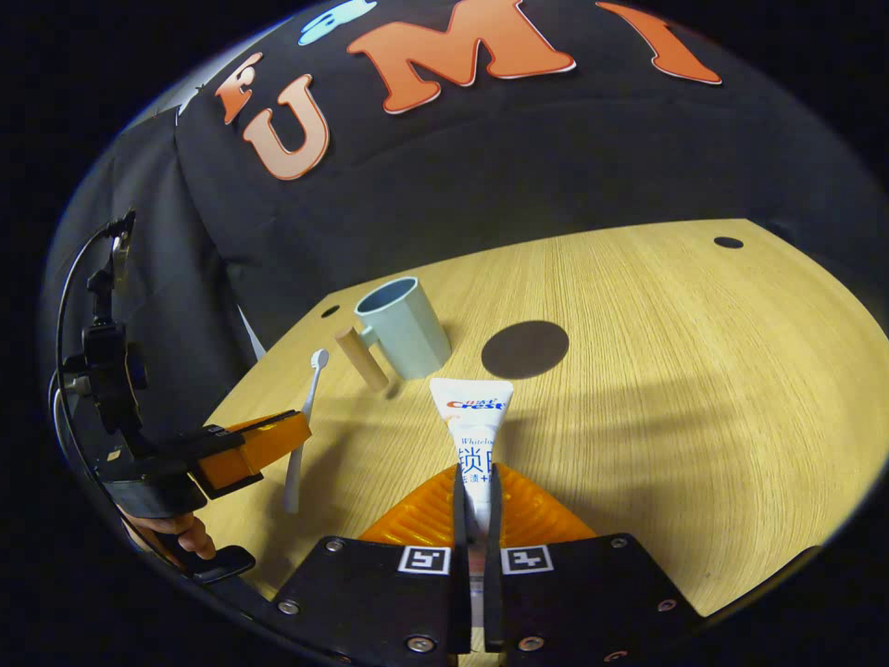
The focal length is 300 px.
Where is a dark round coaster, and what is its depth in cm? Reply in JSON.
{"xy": [525, 348], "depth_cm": 30.7}
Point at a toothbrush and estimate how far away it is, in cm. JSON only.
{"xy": [290, 483], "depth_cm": 18.5}
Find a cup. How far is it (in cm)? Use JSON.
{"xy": [397, 316], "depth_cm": 27.8}
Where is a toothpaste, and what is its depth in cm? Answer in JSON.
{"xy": [471, 399], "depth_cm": 16.6}
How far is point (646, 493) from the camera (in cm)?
14.4
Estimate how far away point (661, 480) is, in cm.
14.6
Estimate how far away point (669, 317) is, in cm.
26.2
